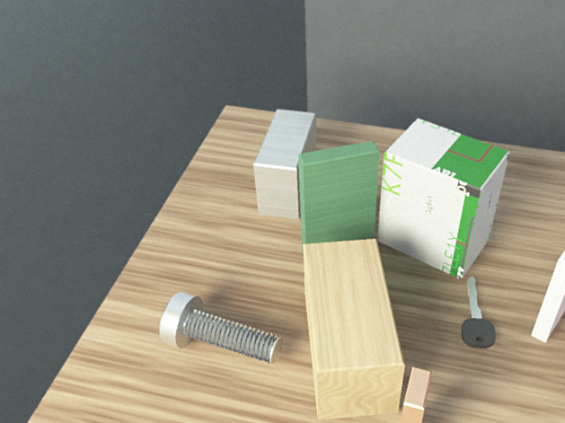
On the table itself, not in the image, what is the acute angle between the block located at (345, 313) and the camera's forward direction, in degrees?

1 deg.

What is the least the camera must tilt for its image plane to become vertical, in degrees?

43 deg.

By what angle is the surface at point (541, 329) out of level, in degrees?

90 deg.

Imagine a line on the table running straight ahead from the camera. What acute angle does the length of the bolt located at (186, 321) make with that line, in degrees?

64 deg.

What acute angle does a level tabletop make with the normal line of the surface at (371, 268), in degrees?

90 deg.

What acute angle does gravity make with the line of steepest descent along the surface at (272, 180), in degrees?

0 deg.

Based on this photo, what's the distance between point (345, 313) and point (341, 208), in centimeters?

8 cm.

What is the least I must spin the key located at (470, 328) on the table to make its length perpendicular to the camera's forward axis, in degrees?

83 deg.

